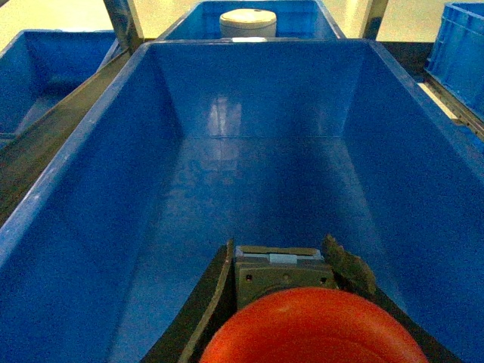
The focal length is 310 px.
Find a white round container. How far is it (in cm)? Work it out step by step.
Pixel: (240, 23)
Endpoints: (220, 23), (276, 23)
Size in the image = 276 - 220 = 56 px
Physical size ≈ 14.4 cm
Depth = focal length * physical size / size in the image = 310 * 14.4 / 56 = 79.7 cm
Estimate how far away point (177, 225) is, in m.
0.424
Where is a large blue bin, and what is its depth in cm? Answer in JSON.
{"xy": [283, 144], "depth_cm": 55.7}
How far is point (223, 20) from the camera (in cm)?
77.0
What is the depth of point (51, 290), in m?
0.224
